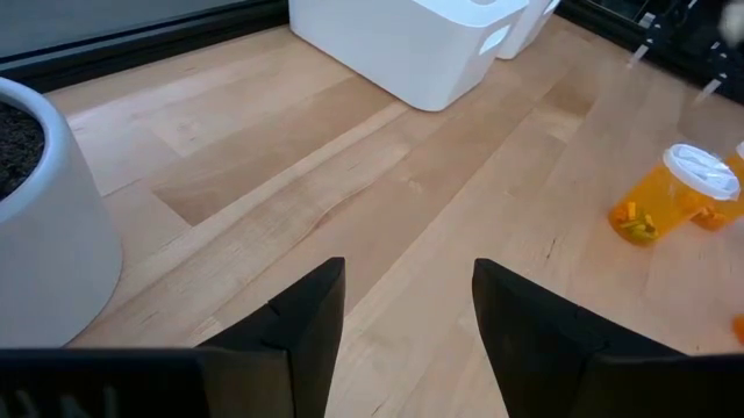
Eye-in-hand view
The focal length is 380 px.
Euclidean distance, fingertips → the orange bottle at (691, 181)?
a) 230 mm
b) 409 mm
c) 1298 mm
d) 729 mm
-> a
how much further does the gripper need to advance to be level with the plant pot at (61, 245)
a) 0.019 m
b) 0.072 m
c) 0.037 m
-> a
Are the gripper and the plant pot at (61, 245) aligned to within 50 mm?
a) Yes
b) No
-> b
